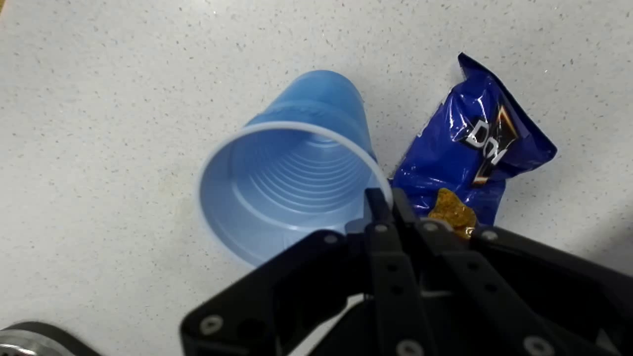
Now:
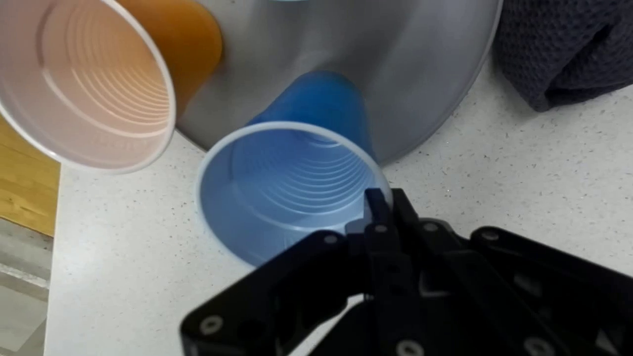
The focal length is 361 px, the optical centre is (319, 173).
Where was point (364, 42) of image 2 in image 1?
out of view
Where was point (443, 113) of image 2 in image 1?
out of view
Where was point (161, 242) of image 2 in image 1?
[164, 17]
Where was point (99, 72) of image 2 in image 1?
out of view
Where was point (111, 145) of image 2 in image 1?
out of view
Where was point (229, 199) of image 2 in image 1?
moved
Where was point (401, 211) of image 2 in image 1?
on the gripper
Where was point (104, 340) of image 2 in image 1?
[31, 182]
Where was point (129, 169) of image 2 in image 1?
out of view
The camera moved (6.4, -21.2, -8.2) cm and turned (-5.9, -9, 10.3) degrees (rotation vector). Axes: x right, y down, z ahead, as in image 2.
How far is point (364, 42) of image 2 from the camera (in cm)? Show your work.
Match in image 1: out of view, so can't triangulate
Depth by eye ≈ 25.5 cm
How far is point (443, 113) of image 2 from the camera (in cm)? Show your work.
Match in image 1: out of view, so can't triangulate
Depth by eye ≈ 26.8 cm
